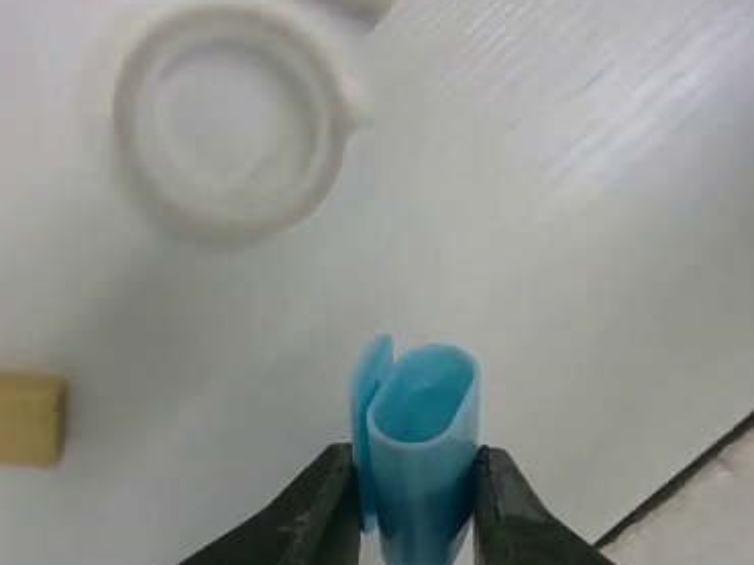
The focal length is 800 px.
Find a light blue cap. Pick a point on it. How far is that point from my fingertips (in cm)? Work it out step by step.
Where the fingertips would meet: pixel (414, 461), depth ≈ 14.9 cm
Light blue cap: pixel (414, 404), depth ≈ 12.6 cm
Ahead = object depth − fingertip depth = 12.6 − 14.9 = -2.3 cm
Right of the fingertips ≈ 0.1 cm
Down from the fingertips ≈ -1.1 cm
Straight-line distance = √(ahead² + right² + down²) = √((-2.3)² + 0.1² + (-1.1)²) = 2.6 cm
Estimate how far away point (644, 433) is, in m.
0.247
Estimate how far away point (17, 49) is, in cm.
17.4
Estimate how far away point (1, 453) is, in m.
0.200
